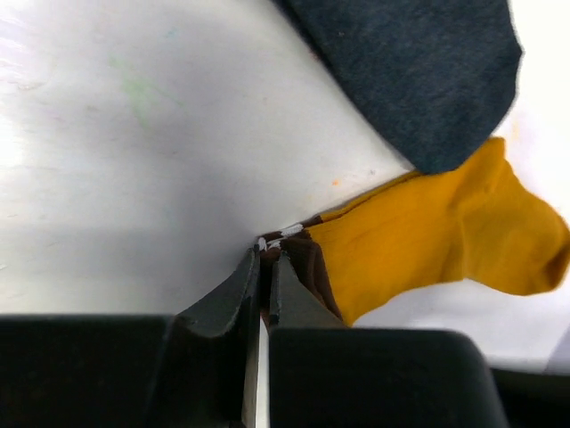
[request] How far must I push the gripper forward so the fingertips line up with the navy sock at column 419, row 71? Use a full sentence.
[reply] The approach-axis offset between the TCP and the navy sock at column 419, row 71 is 6.3 centimeters.
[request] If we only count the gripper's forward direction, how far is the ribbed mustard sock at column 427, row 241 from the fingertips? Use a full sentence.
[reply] Along the gripper's pointing direction, the ribbed mustard sock at column 427, row 241 lies ahead of the fingertips by 4.0 centimeters.
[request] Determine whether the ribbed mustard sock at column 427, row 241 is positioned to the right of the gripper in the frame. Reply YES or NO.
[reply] YES
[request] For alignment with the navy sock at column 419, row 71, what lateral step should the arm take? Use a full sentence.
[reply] Seen from the wrist camera, the navy sock at column 419, row 71 is offset from the fingertips by 6.4 centimeters to the right.
